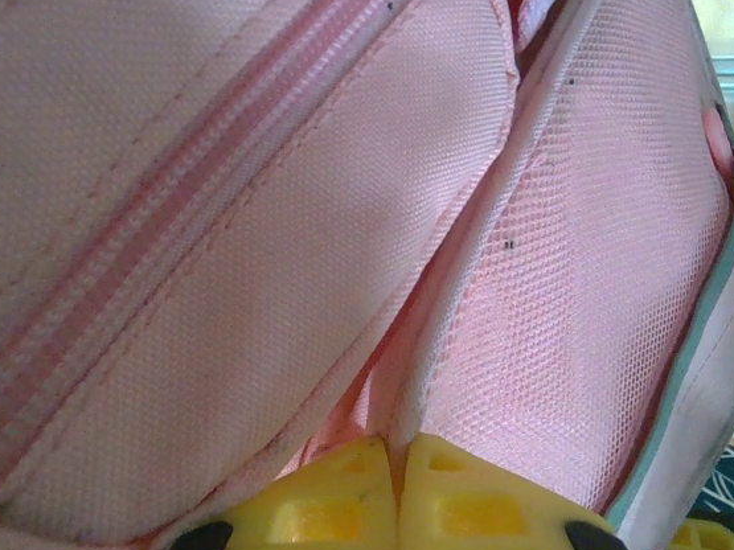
Seen from the camera, the surface at x=460, y=93 lies at a depth of one hundred seven millimetres.
Relative to the camera, the surface at x=132, y=358 sits at a depth of seventy-four millimetres.
The surface at x=262, y=9 lies at roughly eighty-two millimetres from the camera.
